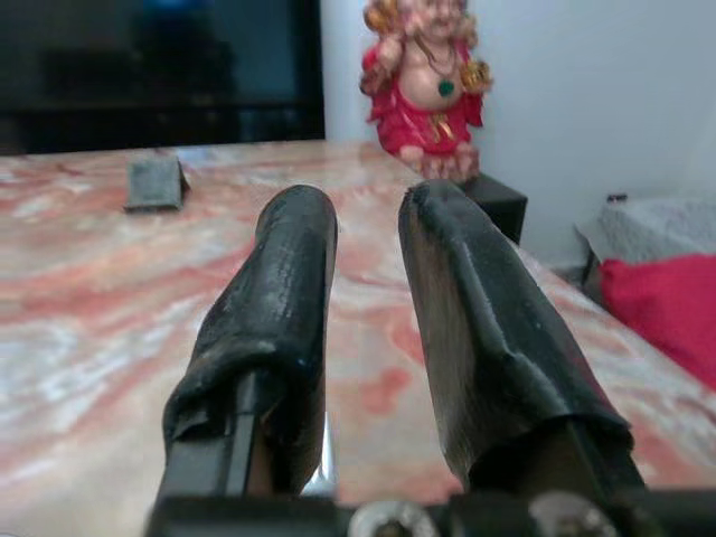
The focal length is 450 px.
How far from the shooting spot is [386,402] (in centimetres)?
25.4

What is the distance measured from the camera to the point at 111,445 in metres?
0.225

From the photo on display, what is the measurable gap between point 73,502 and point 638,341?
348 millimetres

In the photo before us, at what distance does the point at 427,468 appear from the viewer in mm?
215

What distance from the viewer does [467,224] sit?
0.078 metres

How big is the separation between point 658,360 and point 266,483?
0.313 metres

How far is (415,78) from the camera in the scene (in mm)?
1051

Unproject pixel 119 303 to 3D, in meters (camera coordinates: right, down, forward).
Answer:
(-0.184, 0.034, 0.341)

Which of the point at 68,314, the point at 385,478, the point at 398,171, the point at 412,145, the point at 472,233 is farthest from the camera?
the point at 412,145

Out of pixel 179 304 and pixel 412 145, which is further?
pixel 412 145

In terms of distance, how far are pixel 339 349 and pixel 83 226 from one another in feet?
1.129

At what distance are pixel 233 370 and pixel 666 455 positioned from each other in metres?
0.253

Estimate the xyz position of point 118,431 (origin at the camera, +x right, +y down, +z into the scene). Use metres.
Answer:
(-0.127, 0.091, 0.233)

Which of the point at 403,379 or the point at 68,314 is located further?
the point at 68,314

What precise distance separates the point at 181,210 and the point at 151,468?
352mm

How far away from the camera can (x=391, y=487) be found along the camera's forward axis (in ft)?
0.675

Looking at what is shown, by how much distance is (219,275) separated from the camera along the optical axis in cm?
38.1

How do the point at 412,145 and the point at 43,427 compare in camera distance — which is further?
the point at 412,145

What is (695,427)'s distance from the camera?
244mm

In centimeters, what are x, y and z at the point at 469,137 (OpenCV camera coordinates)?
(29.1, -31.9, 115.8)

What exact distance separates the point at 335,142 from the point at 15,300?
604mm

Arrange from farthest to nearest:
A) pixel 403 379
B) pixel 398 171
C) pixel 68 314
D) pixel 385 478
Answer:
pixel 398 171 > pixel 68 314 > pixel 403 379 > pixel 385 478

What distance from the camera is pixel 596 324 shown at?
32.9cm
